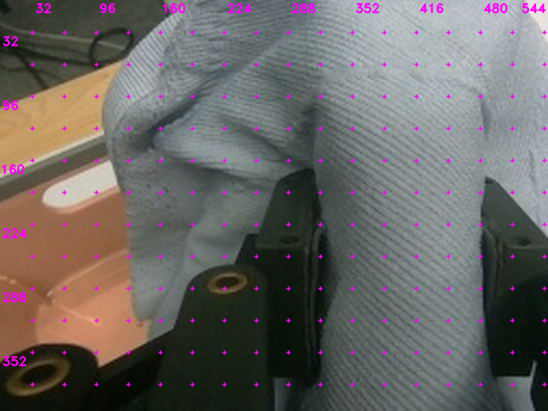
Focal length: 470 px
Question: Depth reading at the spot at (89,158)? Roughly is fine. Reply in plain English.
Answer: 26 cm or so.

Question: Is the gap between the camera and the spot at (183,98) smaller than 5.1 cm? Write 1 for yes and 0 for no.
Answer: 0

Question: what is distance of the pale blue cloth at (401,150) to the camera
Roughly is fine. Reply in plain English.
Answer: It's roughly 8 cm from the lens.

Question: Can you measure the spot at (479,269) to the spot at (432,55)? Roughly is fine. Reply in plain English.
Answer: I'd say 4 cm.

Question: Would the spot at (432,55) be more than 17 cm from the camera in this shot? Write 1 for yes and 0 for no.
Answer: 0

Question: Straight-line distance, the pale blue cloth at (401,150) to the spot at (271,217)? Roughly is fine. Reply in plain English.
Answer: My estimate is 3 cm.

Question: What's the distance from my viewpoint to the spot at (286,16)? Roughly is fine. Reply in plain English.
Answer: Roughly 10 cm from the viewpoint.

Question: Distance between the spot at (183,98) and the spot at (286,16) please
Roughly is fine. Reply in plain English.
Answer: They're about 3 cm apart.

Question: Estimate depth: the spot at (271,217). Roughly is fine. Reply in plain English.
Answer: 9 cm.

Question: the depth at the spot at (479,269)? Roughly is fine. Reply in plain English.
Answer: Roughly 8 cm.

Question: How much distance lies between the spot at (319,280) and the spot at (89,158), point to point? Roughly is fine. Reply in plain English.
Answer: It's about 21 cm.

